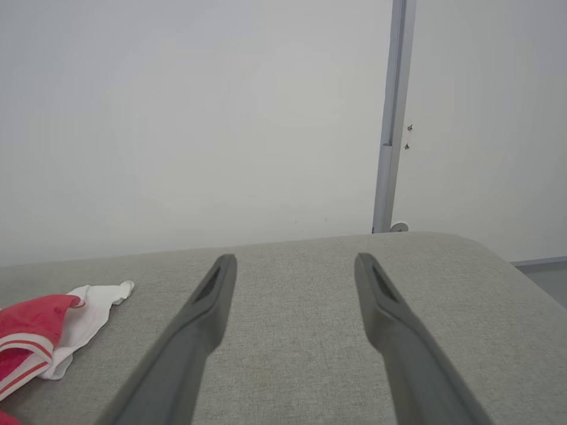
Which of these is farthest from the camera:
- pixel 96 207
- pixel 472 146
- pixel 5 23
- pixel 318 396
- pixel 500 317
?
pixel 472 146

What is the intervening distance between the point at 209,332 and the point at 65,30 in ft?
1.835

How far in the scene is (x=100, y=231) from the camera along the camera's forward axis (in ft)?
1.888

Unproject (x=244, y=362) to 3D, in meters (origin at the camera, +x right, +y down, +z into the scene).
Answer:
(-0.034, 0.131, 0.256)

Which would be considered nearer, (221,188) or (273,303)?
(273,303)

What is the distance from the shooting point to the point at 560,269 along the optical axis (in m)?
0.843

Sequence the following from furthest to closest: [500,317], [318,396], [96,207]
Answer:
[96,207] > [500,317] > [318,396]

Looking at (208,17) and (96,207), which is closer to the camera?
(208,17)

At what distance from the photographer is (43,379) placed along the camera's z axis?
25.0 cm

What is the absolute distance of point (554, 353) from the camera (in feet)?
0.798

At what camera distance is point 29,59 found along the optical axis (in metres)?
0.443

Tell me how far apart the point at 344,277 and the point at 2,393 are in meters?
0.324

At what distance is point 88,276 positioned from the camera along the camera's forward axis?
39.5cm

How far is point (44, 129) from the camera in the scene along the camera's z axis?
1.598 feet

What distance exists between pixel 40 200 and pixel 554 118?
1.080m

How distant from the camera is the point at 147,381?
6.5cm

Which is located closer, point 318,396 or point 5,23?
point 318,396

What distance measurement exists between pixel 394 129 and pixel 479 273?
358mm

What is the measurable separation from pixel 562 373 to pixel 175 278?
396 mm

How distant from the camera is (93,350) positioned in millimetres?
275

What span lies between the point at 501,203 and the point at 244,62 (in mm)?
687

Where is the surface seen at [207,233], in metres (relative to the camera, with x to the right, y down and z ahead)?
(-0.154, 0.043, 0.603)

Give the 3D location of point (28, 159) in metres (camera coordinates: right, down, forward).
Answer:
(-0.443, -0.093, 0.504)
